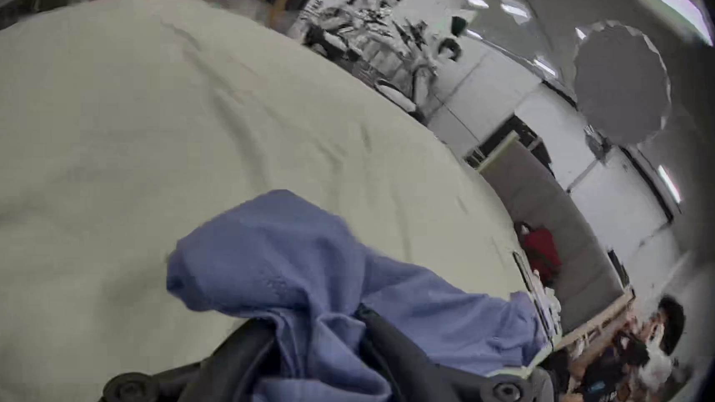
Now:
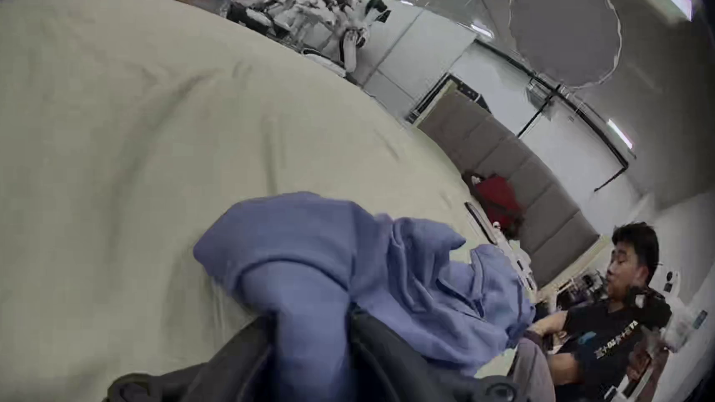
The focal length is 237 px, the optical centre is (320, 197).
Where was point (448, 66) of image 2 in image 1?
[513, 106]
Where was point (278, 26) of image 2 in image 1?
[352, 51]
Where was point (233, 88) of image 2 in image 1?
[373, 160]
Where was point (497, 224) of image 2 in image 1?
[536, 272]
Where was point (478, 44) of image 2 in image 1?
[544, 85]
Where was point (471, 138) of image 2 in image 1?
[526, 190]
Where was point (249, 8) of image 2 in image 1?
[326, 32]
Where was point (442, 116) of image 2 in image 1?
[503, 166]
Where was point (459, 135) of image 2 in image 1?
[517, 186]
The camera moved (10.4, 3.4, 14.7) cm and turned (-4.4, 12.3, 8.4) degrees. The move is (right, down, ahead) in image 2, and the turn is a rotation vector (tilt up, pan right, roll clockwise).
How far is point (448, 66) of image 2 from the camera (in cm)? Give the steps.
Match in image 1: (513, 106)
Lens distortion: too large to triangulate
Estimated depth ≈ 231.5 cm
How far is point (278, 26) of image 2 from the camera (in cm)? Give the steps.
Match in image 1: (352, 51)
Lens distortion: too large to triangulate
Estimated depth ≈ 372.7 cm
